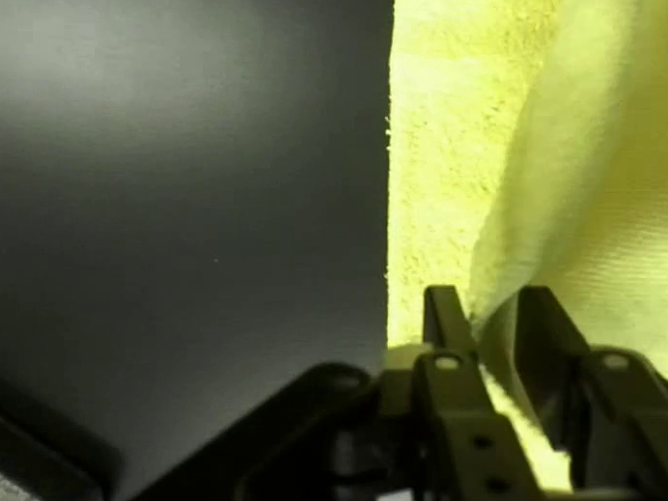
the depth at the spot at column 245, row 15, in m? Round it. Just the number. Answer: 0.27
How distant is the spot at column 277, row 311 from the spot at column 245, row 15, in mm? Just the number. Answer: 117
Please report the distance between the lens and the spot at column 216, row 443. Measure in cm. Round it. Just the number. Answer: 11
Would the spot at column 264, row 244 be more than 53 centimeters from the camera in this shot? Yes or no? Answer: No
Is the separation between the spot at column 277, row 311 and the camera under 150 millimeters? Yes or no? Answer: No
